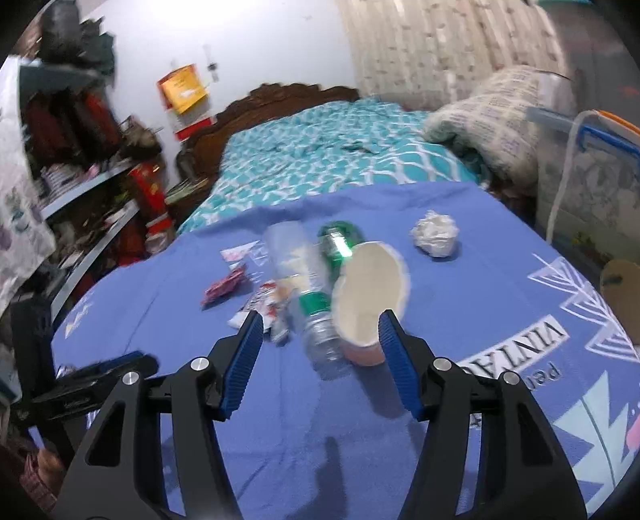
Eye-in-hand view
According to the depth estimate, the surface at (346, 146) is 1.049 m from the camera.
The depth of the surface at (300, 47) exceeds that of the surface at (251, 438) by 1.464 m.
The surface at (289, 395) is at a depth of 0.193 m.
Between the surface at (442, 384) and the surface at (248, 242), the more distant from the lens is the surface at (248, 242).
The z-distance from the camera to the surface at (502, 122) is 0.399 m.
